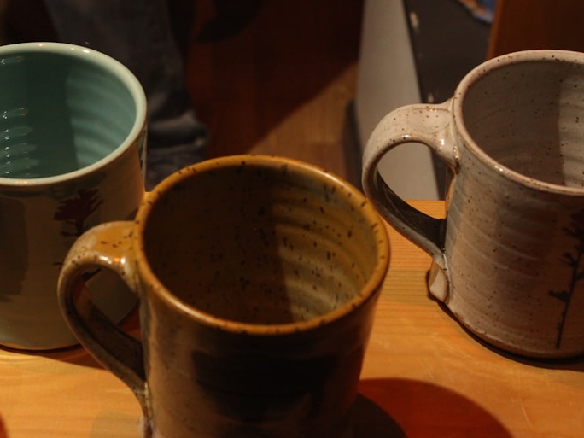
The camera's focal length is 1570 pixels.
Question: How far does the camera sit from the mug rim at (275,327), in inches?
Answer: 20.0 inches

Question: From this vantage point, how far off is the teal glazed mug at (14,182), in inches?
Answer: 23.0 inches

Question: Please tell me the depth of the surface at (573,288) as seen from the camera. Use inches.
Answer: 23.5 inches

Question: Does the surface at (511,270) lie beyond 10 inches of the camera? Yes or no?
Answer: yes

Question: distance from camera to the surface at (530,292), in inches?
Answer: 23.8 inches

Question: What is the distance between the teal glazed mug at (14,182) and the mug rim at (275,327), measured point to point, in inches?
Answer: 5.1 inches

